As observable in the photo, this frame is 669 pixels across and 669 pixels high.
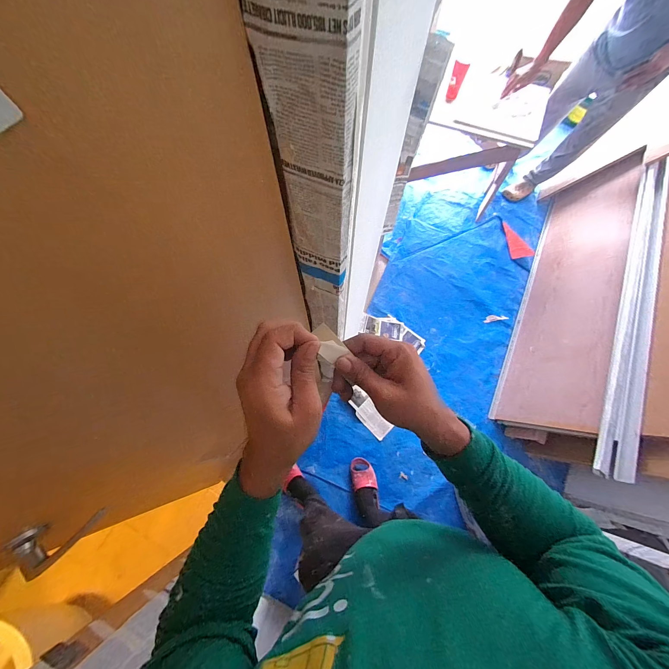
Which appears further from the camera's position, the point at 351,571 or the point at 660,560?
the point at 660,560

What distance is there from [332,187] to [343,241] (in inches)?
3.95

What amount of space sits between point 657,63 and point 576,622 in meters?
2.054

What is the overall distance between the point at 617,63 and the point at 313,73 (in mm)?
1926

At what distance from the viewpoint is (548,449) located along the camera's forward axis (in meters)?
1.296

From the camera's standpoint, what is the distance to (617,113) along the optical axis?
1476 mm

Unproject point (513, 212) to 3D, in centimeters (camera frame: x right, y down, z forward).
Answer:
(122.1, -83.3, 199.7)

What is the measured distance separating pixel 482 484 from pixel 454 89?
179.7 cm

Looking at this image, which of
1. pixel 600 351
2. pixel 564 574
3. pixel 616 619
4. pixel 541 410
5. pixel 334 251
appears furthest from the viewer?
pixel 541 410

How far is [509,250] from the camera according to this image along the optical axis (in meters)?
1.878

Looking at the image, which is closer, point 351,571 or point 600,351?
point 351,571

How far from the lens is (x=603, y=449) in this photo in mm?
1018

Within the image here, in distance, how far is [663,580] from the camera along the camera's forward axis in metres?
0.499

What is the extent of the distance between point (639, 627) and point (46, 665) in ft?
2.274

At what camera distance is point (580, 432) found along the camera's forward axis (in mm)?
1100

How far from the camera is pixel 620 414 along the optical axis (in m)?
1.034

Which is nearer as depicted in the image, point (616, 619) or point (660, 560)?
point (616, 619)

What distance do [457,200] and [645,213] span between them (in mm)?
949

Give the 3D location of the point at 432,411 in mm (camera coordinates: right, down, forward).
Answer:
(98, 77, 294)

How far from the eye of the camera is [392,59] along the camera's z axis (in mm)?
399

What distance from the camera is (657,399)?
106.5cm

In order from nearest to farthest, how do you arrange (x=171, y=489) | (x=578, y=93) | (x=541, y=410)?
1. (x=171, y=489)
2. (x=541, y=410)
3. (x=578, y=93)

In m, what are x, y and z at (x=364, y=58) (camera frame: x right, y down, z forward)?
(0.026, -0.233, 0.249)
